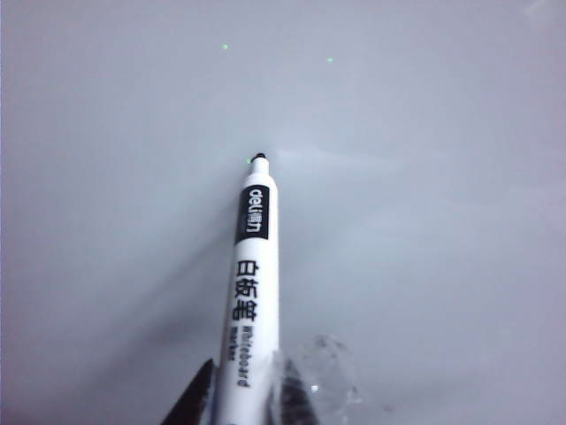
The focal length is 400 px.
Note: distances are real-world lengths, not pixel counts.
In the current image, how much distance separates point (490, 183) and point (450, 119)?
0.092 ft

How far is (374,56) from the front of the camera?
0.478 feet

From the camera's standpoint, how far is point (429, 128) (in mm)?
148

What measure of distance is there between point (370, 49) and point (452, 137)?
4.4cm

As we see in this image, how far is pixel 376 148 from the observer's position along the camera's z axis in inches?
6.17

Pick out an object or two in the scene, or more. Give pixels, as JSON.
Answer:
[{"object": "whiteboard", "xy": [424, 222]}]

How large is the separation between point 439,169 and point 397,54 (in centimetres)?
4.5

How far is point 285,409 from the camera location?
0.082 metres

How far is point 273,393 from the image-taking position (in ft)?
0.282

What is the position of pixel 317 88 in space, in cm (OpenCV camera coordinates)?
(1.2, -4.8, 15.6)

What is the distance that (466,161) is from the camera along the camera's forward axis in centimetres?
14.8

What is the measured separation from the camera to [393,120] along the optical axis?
0.151 m

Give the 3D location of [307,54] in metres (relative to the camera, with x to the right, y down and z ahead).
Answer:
(0.007, -0.060, 0.153)

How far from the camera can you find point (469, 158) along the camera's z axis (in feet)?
0.484

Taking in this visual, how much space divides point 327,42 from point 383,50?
2.1 centimetres
